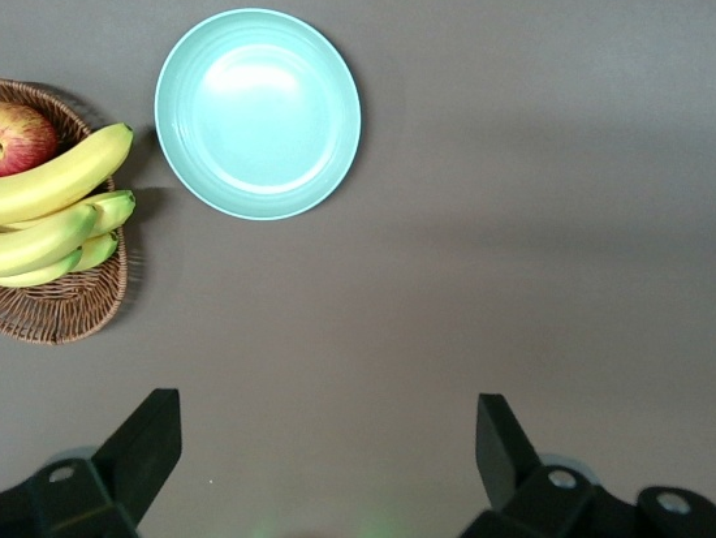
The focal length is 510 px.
Measured in the wrist cam image, the plate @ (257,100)'s vertical distance from the end effector's aim line is 16.0 cm up.
Ignoring sideways offset, the plate is ahead of the fingertips along the approach axis by 34.5 cm.
Relative to the jaws, the side-to-side position of the plate is 9.2 cm to the left.
